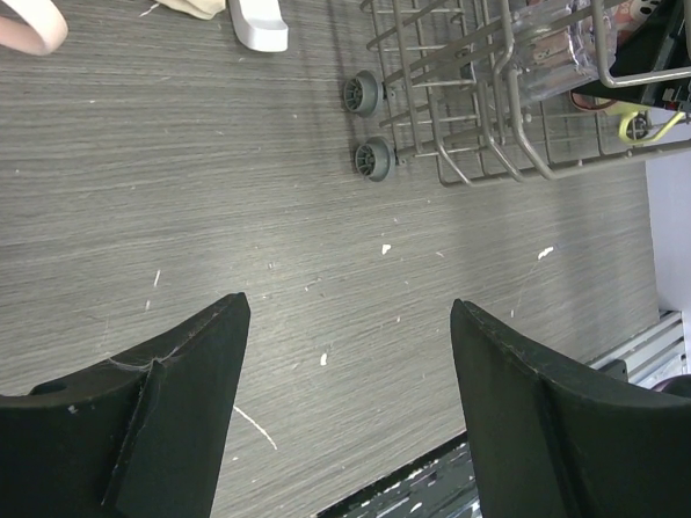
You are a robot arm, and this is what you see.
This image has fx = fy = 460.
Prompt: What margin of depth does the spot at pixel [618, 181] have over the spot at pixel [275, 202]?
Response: ~28.5cm

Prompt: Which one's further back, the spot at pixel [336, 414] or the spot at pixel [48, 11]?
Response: the spot at pixel [336, 414]

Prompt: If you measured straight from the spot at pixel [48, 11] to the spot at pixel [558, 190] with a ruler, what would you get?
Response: ~51.1cm

